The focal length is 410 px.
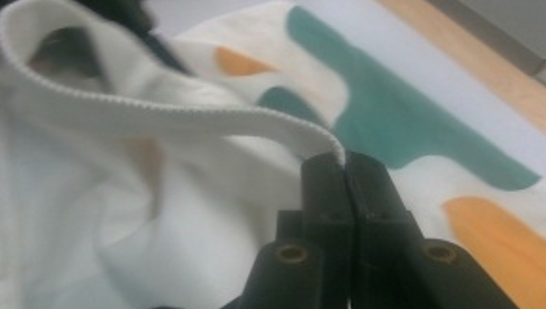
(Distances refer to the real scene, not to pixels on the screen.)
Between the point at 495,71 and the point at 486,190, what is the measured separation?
24.5 centimetres

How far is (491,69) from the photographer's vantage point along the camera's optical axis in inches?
17.30

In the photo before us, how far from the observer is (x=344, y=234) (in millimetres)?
78

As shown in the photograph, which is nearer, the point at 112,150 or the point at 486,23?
the point at 112,150

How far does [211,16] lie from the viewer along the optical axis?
387 mm

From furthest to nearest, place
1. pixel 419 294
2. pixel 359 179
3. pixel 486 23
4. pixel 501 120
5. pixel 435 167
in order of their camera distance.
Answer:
pixel 486 23 > pixel 501 120 > pixel 435 167 > pixel 359 179 > pixel 419 294

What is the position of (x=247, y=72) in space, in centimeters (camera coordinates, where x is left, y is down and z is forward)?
(1.7, -5.4, 27.9)

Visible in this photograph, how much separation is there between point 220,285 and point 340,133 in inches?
5.23

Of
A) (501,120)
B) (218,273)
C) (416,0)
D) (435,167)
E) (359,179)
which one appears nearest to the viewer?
(359,179)

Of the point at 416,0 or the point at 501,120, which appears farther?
the point at 416,0

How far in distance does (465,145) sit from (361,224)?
220 millimetres

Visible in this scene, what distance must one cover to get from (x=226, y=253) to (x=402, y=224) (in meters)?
0.15

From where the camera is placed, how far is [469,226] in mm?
235

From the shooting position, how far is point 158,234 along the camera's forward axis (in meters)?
0.22

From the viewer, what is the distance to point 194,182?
22.7 cm

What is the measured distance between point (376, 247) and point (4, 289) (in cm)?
19.5

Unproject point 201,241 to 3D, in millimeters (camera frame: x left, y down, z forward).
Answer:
(36, 45, 212)

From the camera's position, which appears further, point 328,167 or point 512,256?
point 512,256

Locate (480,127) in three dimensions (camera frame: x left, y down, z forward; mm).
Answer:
(-181, -23, 347)

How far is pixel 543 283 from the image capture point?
0.22 metres

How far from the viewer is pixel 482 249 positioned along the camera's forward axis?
0.745 ft

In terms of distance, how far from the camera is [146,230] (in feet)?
0.72
